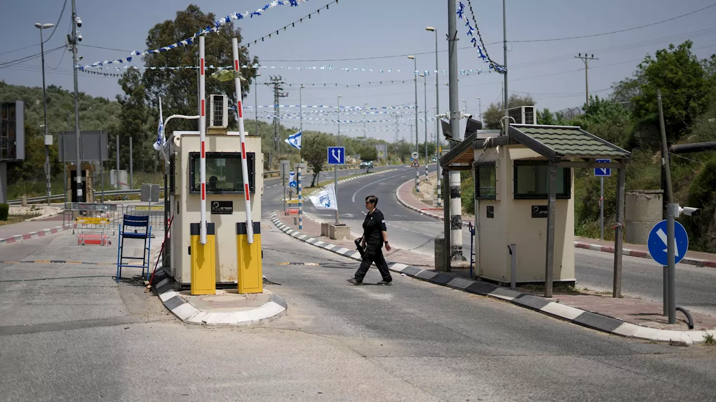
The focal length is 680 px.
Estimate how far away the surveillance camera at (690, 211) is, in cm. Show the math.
Edge pixels: (677, 206), (700, 209)
Physical span ≈ 29.2 cm
Span in pixels = √((700 − 677)² + (209 − 206)²) = 23 px
Distance = focal length × physical span ÷ span in pixels = 680 × 29.2 ÷ 23 = 863.3 cm
